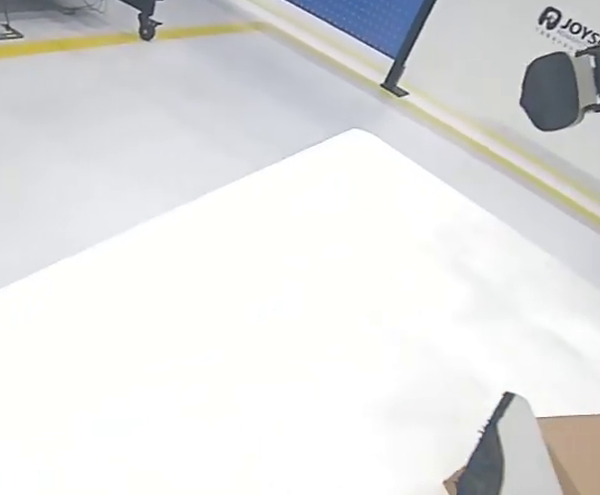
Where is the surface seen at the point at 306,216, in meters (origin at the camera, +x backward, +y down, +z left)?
(-0.551, -0.029, -0.006)

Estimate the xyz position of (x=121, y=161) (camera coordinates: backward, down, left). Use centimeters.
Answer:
(-168.7, -27.0, 55.0)

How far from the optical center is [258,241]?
1.593 feet

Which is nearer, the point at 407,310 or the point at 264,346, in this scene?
the point at 264,346

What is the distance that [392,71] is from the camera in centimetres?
331.4

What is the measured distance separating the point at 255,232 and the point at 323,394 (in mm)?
176

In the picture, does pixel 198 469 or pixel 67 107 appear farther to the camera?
pixel 67 107

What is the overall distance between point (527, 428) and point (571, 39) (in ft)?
10.560

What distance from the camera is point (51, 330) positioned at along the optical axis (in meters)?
0.309

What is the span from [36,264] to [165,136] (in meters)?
0.843

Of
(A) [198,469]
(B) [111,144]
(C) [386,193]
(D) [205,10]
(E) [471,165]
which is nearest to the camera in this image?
(A) [198,469]

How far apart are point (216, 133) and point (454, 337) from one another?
1728 mm

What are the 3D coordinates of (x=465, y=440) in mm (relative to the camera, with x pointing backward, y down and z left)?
(-399, 144, -126)

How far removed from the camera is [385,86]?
10.934 feet

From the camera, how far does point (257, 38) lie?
10.442ft

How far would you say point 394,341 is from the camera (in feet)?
1.495

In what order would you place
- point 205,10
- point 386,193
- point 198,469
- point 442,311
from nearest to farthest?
point 198,469, point 442,311, point 386,193, point 205,10

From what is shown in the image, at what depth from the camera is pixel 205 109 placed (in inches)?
86.95

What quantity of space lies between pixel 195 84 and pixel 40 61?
62.3 cm

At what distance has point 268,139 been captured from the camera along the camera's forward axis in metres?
2.222

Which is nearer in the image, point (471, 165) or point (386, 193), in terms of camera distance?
point (386, 193)

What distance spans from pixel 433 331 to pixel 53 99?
1738 millimetres

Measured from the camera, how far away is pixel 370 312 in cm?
47.3
